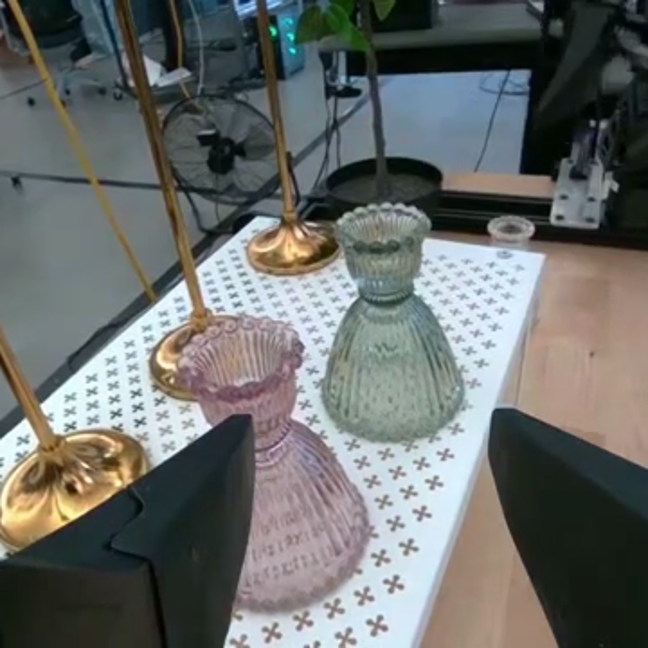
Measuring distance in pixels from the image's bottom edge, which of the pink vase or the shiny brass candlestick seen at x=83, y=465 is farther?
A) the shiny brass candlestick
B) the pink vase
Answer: B
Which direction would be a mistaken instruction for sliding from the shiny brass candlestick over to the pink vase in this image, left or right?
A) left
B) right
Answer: A
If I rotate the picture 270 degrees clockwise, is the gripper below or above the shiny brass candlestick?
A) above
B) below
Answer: A
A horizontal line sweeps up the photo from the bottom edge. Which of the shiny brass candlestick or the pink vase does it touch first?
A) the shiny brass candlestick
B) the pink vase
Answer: A
